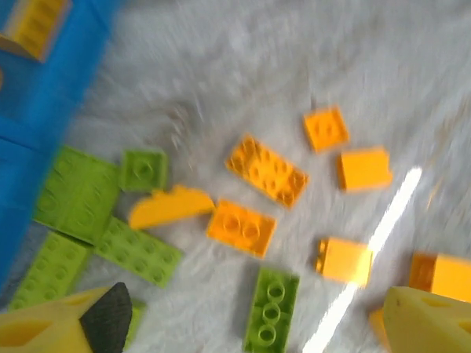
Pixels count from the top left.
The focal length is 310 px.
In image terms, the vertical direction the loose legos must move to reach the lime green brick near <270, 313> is down.
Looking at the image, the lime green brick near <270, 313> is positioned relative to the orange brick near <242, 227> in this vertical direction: down.
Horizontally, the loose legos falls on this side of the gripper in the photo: right
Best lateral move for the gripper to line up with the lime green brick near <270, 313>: right.
